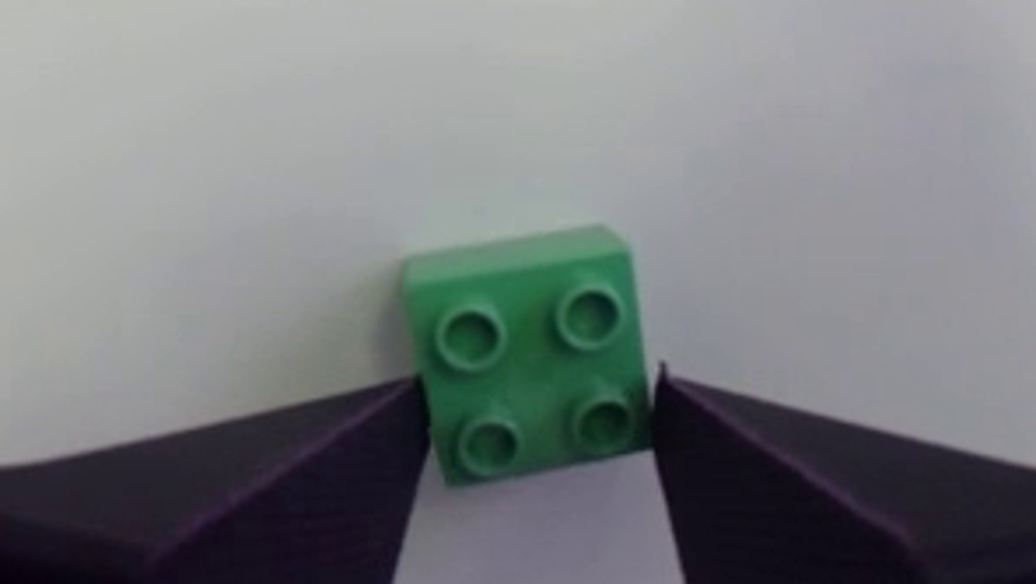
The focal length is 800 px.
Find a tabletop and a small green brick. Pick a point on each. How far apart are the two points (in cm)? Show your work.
Tabletop: at (922, 1), depth ≈ 12.8 cm
Small green brick: at (540, 347), depth ≈ 10.6 cm
Offset in the image plane ≈ 8.8 cm
Depth offset = 12.8 − 10.6 = 2.2 cm
Total distance = √(offset in the image plane² + depth offset²) = √(8.8² + 2.2²) = 9.1 cm
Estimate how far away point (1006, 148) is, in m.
0.133
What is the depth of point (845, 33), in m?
0.127
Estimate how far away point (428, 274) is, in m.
0.110
